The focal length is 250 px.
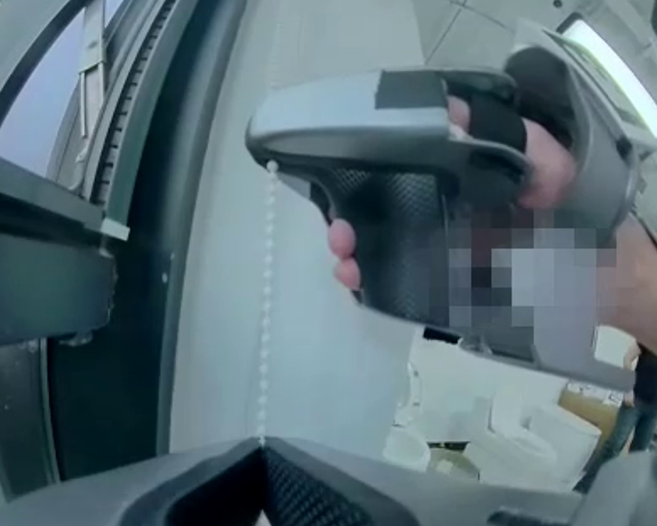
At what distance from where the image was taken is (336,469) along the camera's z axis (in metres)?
0.056

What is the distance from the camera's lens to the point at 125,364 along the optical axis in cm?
16.0

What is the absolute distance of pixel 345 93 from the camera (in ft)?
0.360

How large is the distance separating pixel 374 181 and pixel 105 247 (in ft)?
0.659

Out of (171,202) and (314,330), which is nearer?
(171,202)

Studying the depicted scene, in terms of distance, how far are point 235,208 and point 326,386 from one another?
19.0cm

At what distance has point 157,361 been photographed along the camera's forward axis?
168 millimetres

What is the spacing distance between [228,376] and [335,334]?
0.109 metres

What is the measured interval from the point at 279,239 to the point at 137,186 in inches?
5.31

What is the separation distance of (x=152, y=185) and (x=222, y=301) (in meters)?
0.121

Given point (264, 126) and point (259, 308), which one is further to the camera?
point (259, 308)

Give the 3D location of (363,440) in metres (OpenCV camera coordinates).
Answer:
(0.045, 0.178, 0.227)

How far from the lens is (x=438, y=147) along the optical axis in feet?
0.360

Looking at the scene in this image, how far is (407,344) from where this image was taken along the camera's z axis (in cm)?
24.0

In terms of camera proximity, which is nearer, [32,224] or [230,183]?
[32,224]

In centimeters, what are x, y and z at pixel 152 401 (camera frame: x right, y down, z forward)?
(-14.9, 11.8, 16.3)

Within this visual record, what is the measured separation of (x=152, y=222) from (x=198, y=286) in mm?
72

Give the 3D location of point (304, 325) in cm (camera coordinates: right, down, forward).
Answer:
(-2.0, 5.7, 22.8)

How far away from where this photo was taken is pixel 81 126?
153 millimetres

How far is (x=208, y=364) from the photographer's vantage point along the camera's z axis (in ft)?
0.679

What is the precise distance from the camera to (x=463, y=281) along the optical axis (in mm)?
133
